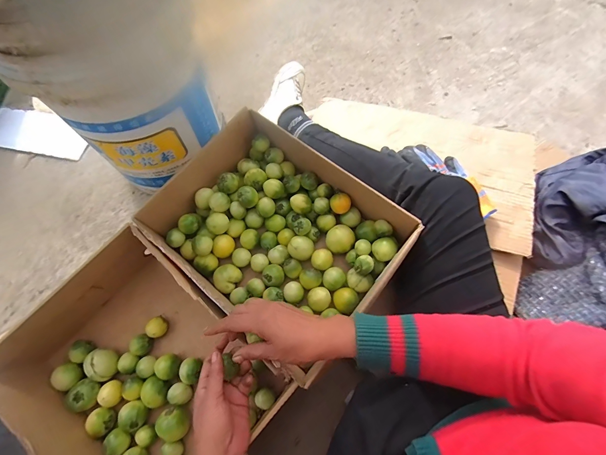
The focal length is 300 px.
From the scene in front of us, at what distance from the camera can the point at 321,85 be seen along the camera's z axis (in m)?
0.855

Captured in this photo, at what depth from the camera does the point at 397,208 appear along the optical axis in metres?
0.426

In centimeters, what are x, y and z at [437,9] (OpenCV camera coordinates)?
(44.7, -72.1, 98.8)

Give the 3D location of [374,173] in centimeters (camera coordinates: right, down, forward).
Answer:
(11.9, -9.1, 50.0)

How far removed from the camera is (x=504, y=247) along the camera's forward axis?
1.717 ft

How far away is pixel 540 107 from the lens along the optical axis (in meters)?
0.797

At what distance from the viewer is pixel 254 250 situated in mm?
524

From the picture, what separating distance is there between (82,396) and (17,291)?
0.347 metres

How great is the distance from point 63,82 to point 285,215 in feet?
1.195

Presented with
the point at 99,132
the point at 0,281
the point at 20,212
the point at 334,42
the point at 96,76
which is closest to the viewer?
the point at 96,76

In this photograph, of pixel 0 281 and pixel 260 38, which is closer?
pixel 0 281

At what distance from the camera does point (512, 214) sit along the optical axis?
544mm

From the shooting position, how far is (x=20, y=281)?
2.076 feet

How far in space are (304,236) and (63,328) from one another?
0.394 m

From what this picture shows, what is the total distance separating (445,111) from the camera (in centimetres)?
80.3

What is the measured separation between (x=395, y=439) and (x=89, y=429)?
0.423 metres

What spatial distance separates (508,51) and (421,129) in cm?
52.9

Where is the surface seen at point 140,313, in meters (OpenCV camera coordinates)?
(-0.280, 0.148, 0.515)

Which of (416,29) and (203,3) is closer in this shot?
(416,29)

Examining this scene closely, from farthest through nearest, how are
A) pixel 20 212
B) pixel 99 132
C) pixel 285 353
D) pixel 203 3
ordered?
pixel 203 3 → pixel 20 212 → pixel 99 132 → pixel 285 353

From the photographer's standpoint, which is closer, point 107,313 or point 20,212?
point 107,313

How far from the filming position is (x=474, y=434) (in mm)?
287

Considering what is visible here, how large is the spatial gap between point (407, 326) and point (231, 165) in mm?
412
